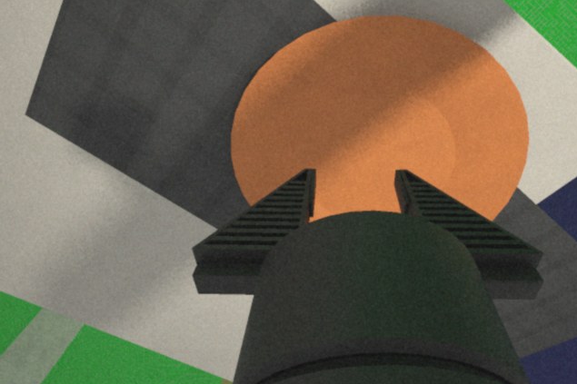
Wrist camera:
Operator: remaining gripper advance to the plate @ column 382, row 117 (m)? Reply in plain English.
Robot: Projected onto the approach axis, the distance from the fingertips to the plate @ column 382, row 117 comes to 0.128 m.
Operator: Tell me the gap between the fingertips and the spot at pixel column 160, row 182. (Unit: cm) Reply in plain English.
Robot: Distance from the claw tips to the spot at pixel column 160, row 182 is estimated at 26.4 cm.
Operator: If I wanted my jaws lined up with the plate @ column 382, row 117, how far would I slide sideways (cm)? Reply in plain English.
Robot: With respect to the gripper tips, the lateral displacement of the plate @ column 382, row 117 is 3.0 cm right.
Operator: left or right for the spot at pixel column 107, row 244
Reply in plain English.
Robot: Relative to my fingers, the spot at pixel column 107, row 244 is on my left.
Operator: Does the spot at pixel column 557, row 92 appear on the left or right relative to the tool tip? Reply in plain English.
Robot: To reach the spot at pixel column 557, row 92, the hand has to go right.
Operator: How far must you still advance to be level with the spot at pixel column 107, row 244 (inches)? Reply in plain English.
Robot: The spot at pixel column 107, row 244 lies ahead of the gripper tips, along the gripper axis, by 6.1 in.
